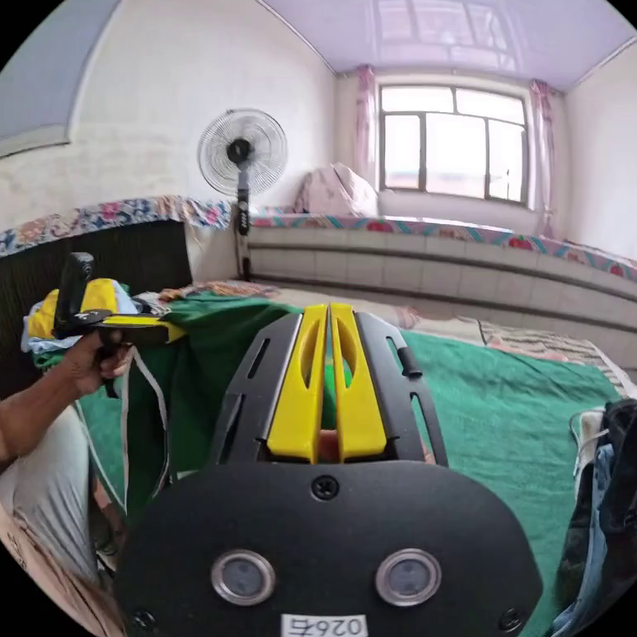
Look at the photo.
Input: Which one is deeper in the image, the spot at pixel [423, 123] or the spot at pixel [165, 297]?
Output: spot at pixel [423, 123]
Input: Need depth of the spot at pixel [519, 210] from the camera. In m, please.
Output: 2.39
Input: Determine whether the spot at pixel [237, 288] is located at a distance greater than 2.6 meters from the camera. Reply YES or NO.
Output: NO
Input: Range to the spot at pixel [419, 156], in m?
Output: 2.83
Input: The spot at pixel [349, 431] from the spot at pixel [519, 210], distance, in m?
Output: 4.09
